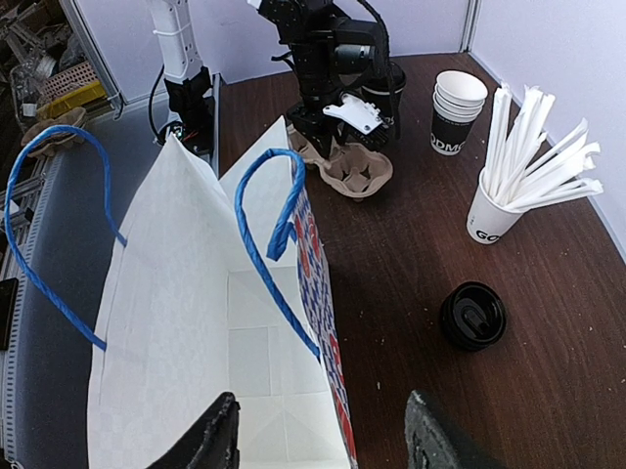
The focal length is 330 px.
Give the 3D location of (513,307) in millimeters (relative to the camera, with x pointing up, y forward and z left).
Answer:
(-111, 427, -290)

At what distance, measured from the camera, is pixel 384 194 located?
21.52 inches

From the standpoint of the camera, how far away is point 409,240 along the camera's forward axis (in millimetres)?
499

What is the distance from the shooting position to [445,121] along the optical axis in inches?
20.44

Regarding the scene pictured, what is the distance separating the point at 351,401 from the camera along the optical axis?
38.4 centimetres

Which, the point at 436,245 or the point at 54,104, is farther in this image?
the point at 54,104

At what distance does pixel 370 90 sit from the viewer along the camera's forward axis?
1.810 feet

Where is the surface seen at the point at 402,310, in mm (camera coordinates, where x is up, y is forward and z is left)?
(-108, 443, -117)

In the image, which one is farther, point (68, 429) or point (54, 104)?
point (54, 104)

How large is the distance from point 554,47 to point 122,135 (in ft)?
3.366

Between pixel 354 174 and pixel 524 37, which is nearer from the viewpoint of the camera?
pixel 354 174

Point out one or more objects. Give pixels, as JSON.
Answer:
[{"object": "takeout coffee", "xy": [383, 96]}]

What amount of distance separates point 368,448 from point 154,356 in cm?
28.8

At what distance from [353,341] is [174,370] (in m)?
0.248

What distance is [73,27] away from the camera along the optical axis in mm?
538

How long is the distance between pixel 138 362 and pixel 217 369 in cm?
17.8

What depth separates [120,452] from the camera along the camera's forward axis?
0.151 m

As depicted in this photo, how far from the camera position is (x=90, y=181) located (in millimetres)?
627
